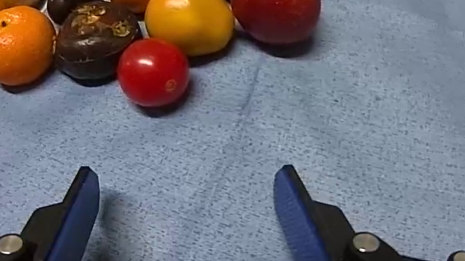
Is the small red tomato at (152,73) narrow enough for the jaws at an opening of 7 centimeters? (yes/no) yes
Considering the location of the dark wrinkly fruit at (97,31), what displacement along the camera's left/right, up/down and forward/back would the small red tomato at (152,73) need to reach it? left by 2.8 centimeters; up by 2.0 centimeters; forward by 2.2 centimeters
